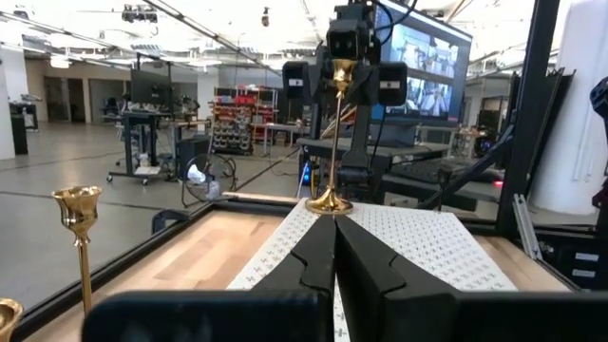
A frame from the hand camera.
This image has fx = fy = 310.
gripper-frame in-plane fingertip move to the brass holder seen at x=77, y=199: 195 millimeters to the left / 48 millimeters down
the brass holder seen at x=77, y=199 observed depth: 245 millimeters
